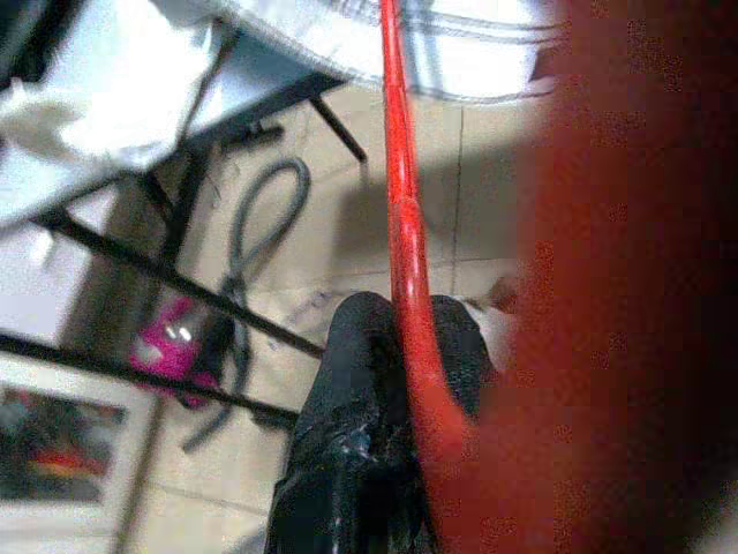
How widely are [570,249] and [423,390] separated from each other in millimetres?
27

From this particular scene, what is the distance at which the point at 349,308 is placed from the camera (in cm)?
8.5

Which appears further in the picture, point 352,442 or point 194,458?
point 194,458

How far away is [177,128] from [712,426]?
1.092 feet

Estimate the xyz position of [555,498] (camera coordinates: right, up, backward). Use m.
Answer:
(0.022, -0.027, -0.055)

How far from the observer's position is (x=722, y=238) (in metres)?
0.051

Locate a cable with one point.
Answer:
(253,219)

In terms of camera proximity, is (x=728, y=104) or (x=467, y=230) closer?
(x=728, y=104)

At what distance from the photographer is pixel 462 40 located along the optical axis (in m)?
0.196

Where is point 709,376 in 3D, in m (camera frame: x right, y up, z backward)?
(0.038, -0.011, -0.051)

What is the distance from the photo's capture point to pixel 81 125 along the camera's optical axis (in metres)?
0.361

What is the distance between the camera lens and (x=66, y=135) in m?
0.371

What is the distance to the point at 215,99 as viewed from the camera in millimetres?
304

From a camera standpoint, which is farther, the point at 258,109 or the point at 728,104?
the point at 258,109

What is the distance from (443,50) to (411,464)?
185 mm

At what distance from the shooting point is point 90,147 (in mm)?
364

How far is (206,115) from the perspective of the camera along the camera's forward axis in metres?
0.303
